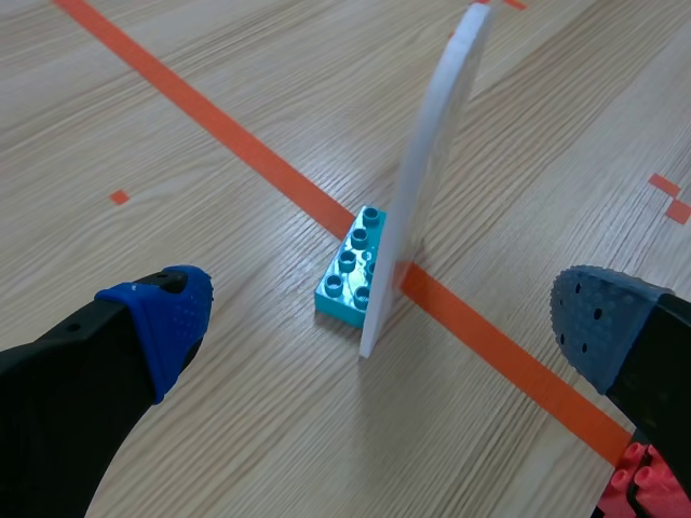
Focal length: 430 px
(1) Quick one: depth of the point at (x=663, y=267) (centimetres)? Round it.
Solution: 26cm
(2) Quick one: depth of the small teal studded brick at pixel (x=349, y=273) (centimetres)? Round it.
Solution: 23cm
(3) Quick one: depth of the point at (x=490, y=111) (centimetres)? Round it.
Solution: 33cm
(4) Quick one: depth of the point at (x=156, y=176) (centimetres)? Round it.
Solution: 27cm
